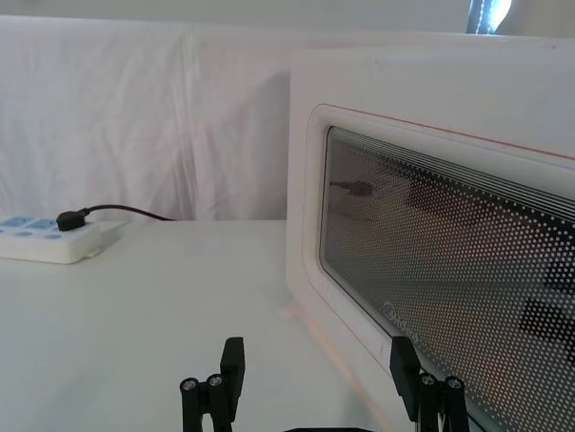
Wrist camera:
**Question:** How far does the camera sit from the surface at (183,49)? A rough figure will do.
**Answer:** The camera sees the surface at (183,49) at a depth of 59 centimetres.

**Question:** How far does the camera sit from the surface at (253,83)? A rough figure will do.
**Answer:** The camera sees the surface at (253,83) at a depth of 62 centimetres.

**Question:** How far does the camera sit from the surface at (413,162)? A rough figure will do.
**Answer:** The camera sees the surface at (413,162) at a depth of 22 centimetres.

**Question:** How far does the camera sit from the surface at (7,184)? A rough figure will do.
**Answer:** The camera sees the surface at (7,184) at a depth of 65 centimetres.

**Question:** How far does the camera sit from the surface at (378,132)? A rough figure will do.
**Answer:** The camera sees the surface at (378,132) at a depth of 24 centimetres.

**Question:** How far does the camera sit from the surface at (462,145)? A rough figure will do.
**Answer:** The camera sees the surface at (462,145) at a depth of 18 centimetres.

